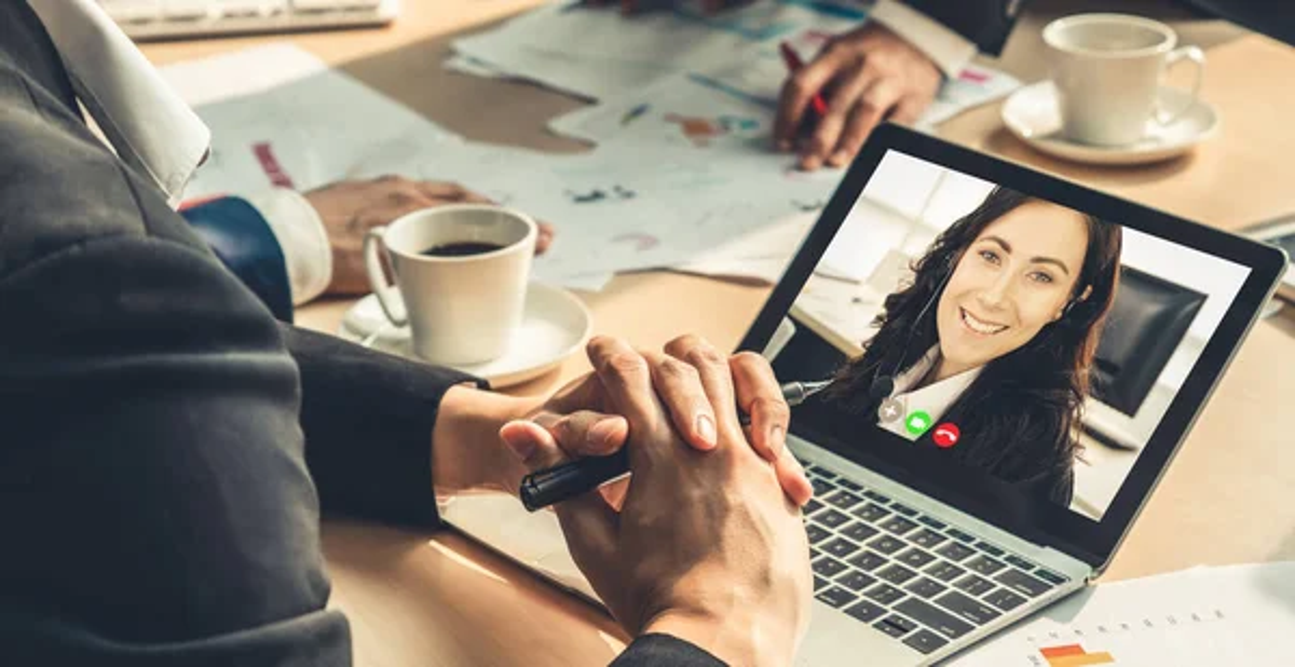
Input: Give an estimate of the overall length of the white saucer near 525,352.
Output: It's about 13.7cm long.
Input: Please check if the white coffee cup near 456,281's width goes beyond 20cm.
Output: no
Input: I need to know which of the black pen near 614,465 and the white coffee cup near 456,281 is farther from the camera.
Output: The white coffee cup.
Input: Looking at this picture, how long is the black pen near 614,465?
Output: About 14.7cm, I think.
